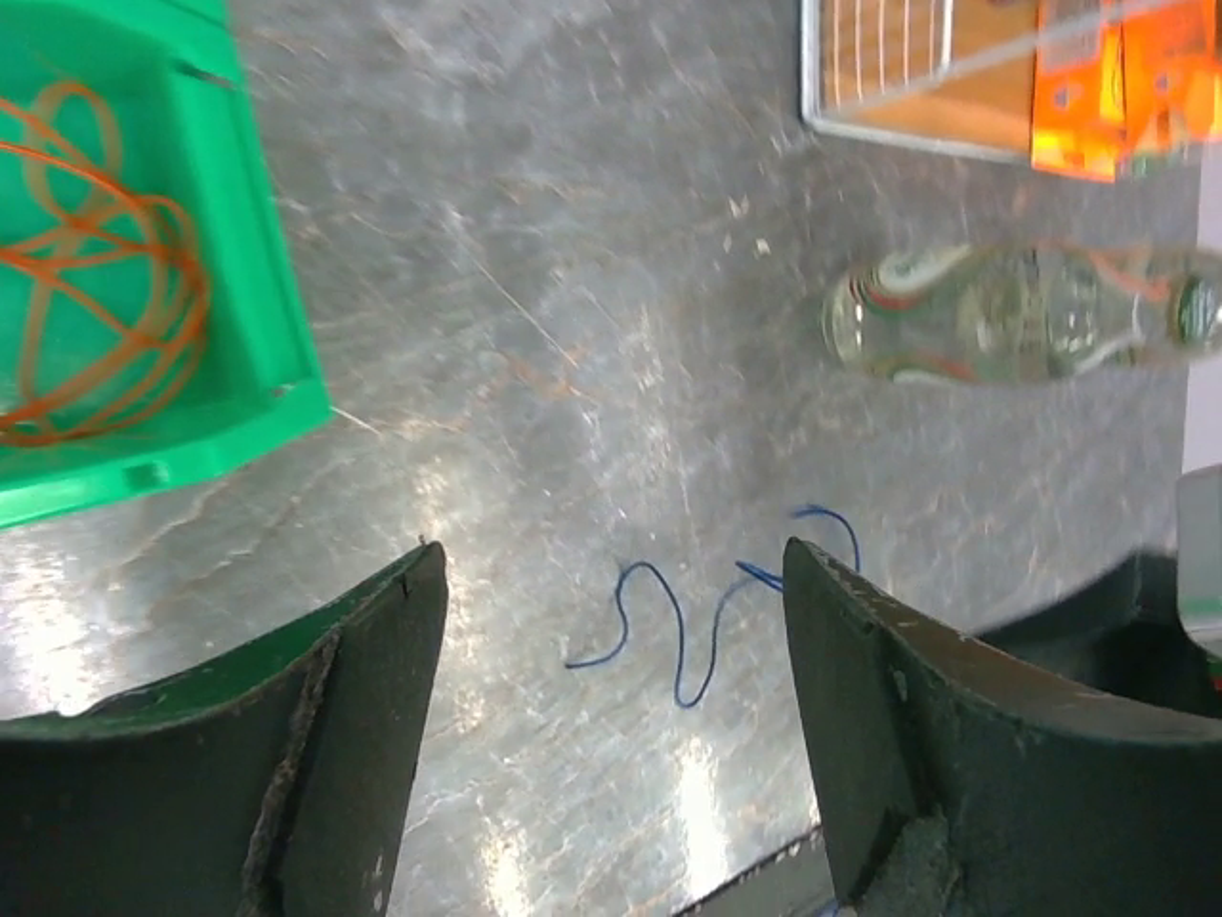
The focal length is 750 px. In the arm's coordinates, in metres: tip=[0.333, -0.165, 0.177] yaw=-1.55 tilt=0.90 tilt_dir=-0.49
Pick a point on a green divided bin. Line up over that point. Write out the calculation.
Green divided bin: pixel (142, 52)
Spot straight below the gripper: (388, 468)
Gap right in the picture ≈ -0.073 m
Gap up in the picture ≈ 0.122 m
Picture right, in the arm's axes = (cos(yaw), sin(yaw)) = (cos(-1.55), sin(-1.55)) = (0.021, -1.000)
Picture up, in the arm's axes = (-sin(yaw), cos(yaw)) = (1.000, 0.021)
Move = gap right × picture right + gap up × picture up = -0.073 × (0.021, -1.000) + 0.122 × (1.000, 0.021) = (0.120, 0.076) m
Target = tip + move = (0.333, -0.165) + (0.120, 0.076) = (0.453, -0.089) m
Distance to move = √(0.120² + 0.076²) = 0.142 m
Lined up already (within 0.02 m)? 0.142 ≥ 0.02, so no
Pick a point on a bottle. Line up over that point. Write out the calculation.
Bottle: pixel (969, 314)
Spot straight below the gripper: (388, 468)
Gap right in the picture ≈ 0.231 m
Gap up in the picture ≈ 0.061 m
Picture right, in the arm's axes = (cos(yaw), sin(yaw)) = (cos(-1.55), sin(-1.55)) = (0.021, -1.000)
Picture up, in the arm's axes = (-sin(yaw), cos(yaw)) = (1.000, 0.021)
Move = gap right × picture right + gap up × picture up = 0.231 × (0.021, -1.000) + 0.061 × (1.000, 0.021) = (0.066, -0.230) m
Target = tip + move = (0.333, -0.165) + (0.066, -0.230) = (0.399, -0.395) m
Distance to move = √(0.066² + (-0.230)²) = 0.239 m
Lined up already (within 0.02 m)? 0.239 ≥ 0.02, so no
